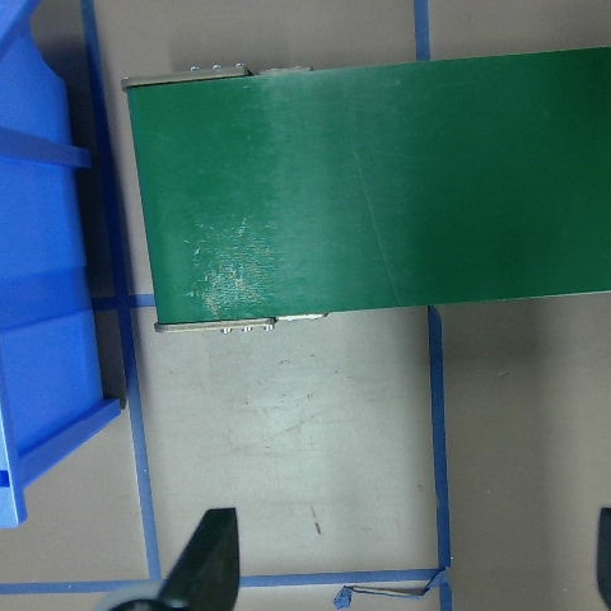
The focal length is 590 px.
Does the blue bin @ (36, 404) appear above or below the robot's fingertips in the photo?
Above.
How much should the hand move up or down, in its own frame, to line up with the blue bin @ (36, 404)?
Down: 2.8 centimeters.
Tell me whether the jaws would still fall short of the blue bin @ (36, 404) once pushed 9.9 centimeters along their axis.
Yes.
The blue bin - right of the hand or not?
No.
